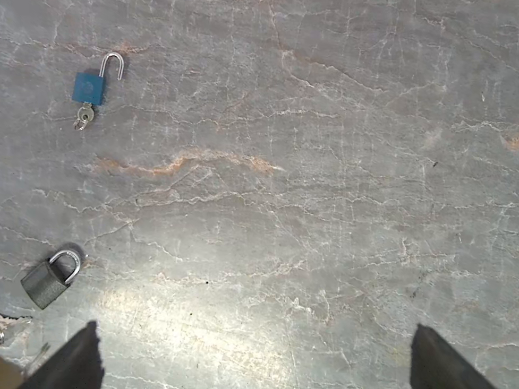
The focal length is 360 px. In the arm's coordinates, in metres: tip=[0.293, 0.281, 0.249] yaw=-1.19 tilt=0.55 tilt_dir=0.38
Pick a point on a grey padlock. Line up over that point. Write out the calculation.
Grey padlock: at (42, 283)
Going straight down, the gripper lands at: (251, 225)
Error right in the picture ≈ -0.184 m
Error up in the picture ≈ -0.045 m
Picture right, in the arm's axes = (cos(yaw), sin(yaw)) = (cos(-1.19), sin(-1.19)) = (0.372, -0.928)
Picture up, in the arm's axes = (-sin(yaw), cos(yaw)) = (0.928, 0.372)
Move = error right × picture right + error up × picture up = -0.184 × (0.372, -0.928) + (-0.045) × (0.928, 0.372) = (-0.110, 0.154) m
New position = tip + move = (0.293, 0.281) + (-0.110, 0.154) = (0.183, 0.435) m
Distance to move = √((-0.110)² + 0.154²) = 0.189 m
Lined up already (within 0.02 m)? 0.189 ≥ 0.02, so no
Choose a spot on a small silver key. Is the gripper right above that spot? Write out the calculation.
Small silver key: at (85, 114)
Going straight down, the gripper lands at: (251, 225)
Error right in the picture ≈ -0.153 m
Error up in the picture ≈ 0.096 m
Picture right, in the arm's axes = (cos(yaw), sin(yaw)) = (cos(-1.19), sin(-1.19)) = (0.372, -0.928)
Picture up, in the arm's axes = (-sin(yaw), cos(yaw)) = (0.928, 0.372)
Move = error right × picture right + error up × picture up = -0.153 × (0.372, -0.928) + 0.096 × (0.928, 0.372) = (0.032, 0.178) m
New position = tip + move = (0.293, 0.281) + (0.032, 0.178) = (0.325, 0.459) m
Distance to move = √(0.032² + 0.178²) = 0.181 m
Lined up (within 0.02 m)? 0.181 ≥ 0.02, so no
